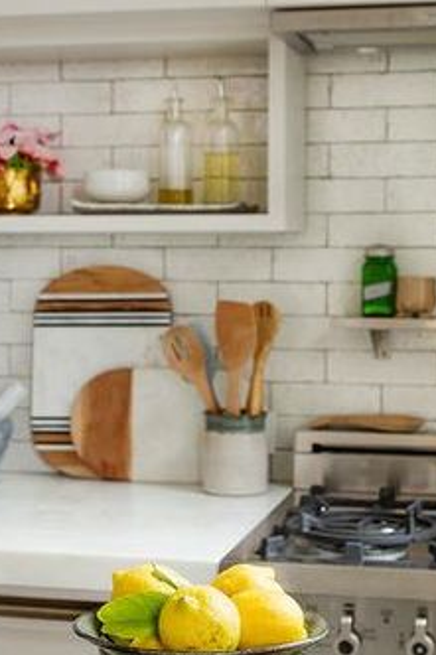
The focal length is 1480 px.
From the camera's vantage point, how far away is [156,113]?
10.5 ft

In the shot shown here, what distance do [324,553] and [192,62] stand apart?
46.4 inches

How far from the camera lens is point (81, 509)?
2.87 m

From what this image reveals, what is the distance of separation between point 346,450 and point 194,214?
0.59 m

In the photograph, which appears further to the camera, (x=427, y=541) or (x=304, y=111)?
(x=304, y=111)

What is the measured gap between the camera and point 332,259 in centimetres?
313

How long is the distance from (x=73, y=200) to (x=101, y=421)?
49 centimetres

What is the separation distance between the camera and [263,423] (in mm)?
2989

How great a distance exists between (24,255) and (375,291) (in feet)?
2.63

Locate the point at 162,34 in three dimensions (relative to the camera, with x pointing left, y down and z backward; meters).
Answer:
(0.11, -0.58, -2.90)

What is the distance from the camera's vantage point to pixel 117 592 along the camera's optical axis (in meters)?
1.29

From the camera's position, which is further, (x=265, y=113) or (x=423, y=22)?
(x=265, y=113)

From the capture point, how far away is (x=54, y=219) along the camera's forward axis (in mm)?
2999

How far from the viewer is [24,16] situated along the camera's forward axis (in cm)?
287

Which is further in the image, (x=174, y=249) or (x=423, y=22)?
(x=174, y=249)

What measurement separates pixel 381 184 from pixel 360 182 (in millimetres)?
46

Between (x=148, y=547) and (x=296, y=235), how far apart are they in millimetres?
908

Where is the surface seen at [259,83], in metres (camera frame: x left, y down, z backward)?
(-0.09, -0.52, -3.15)

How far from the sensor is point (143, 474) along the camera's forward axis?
318 cm

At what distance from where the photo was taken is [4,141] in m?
3.15

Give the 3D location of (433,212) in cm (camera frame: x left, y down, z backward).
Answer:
(-45, -24, -308)
